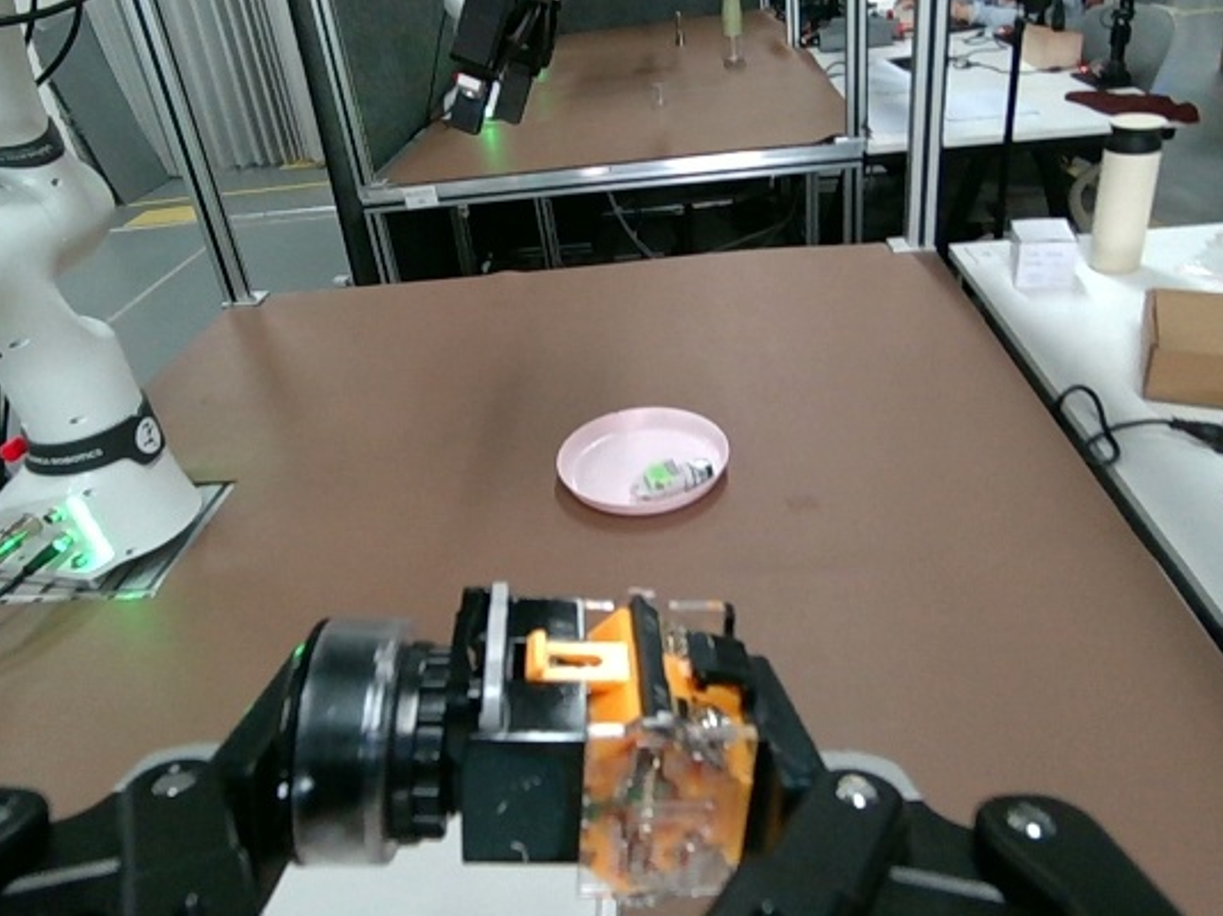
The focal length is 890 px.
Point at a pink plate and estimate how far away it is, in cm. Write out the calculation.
Pixel: (608, 452)
Edge pixels: (557, 461), (727, 461)
Size in the image = 727 - 557 = 170 px
Actual size ≈ 17.9 cm
Depth = focal length * actual size / size in the image = 890 * 17.9 / 170 = 93.7 cm
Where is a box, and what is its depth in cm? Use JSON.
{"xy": [1219, 349], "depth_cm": 90.3}
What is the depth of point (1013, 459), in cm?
88.8
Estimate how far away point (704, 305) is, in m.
1.30
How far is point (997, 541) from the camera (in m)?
0.79
